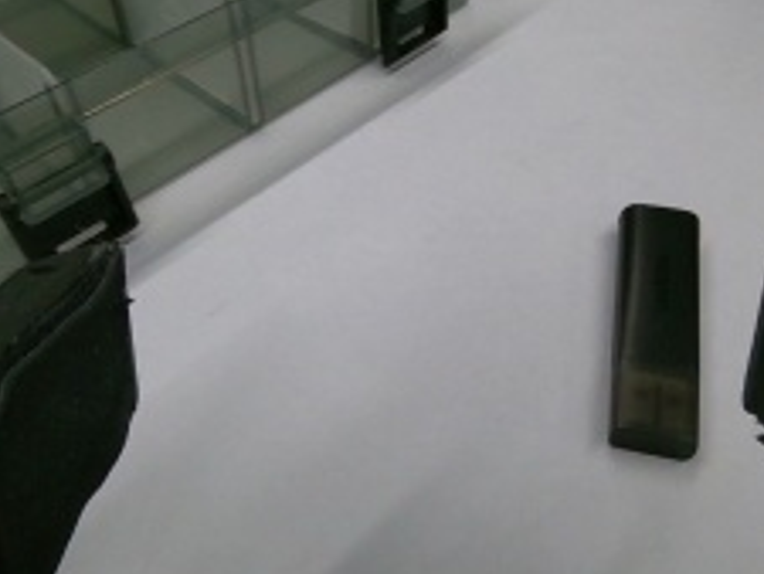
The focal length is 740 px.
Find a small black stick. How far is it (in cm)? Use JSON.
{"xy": [660, 334], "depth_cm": 15.1}
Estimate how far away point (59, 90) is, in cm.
15.6
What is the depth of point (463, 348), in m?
0.16
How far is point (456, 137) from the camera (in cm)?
20.8
